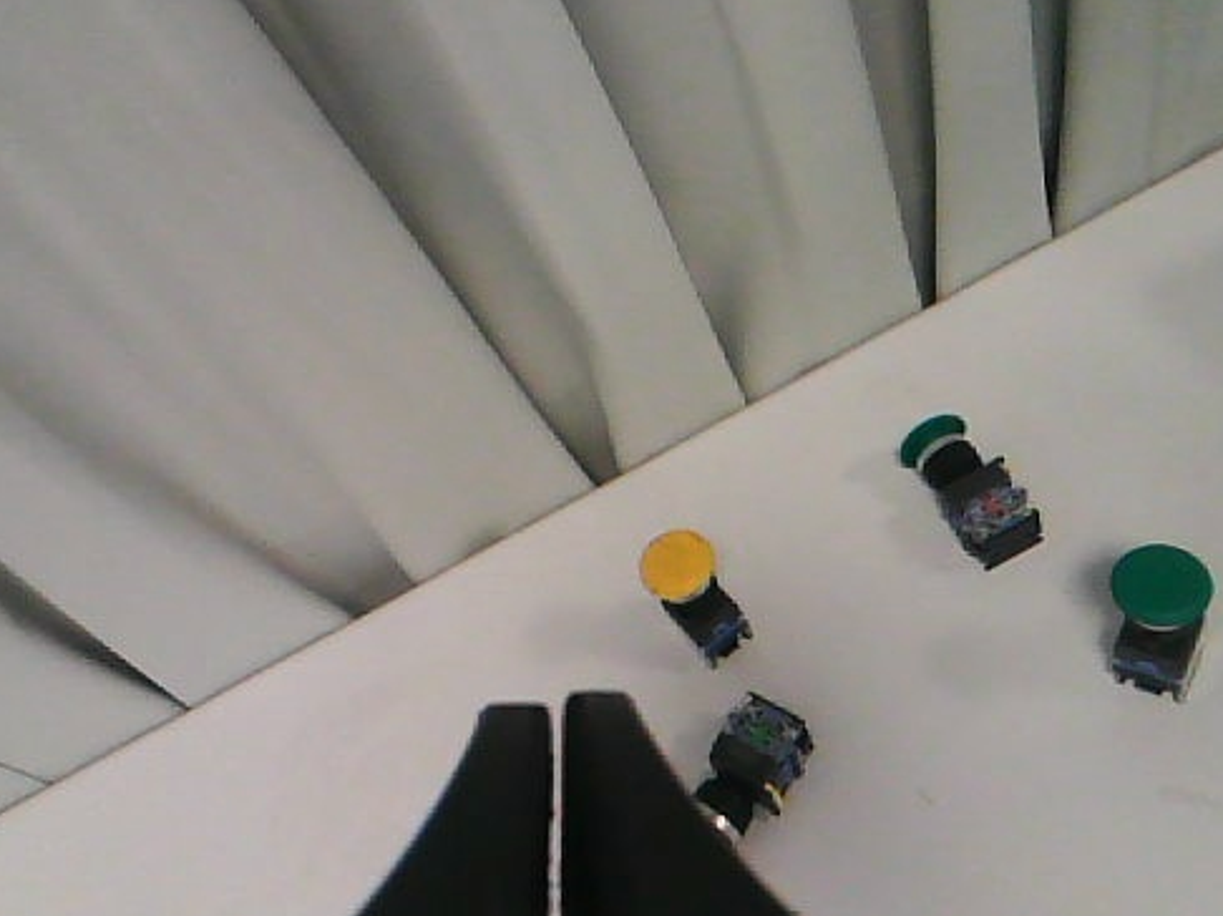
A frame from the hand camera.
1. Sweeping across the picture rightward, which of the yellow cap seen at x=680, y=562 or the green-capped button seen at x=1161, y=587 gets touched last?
the green-capped button
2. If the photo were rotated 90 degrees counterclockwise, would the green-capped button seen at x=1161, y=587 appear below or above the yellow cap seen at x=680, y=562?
above
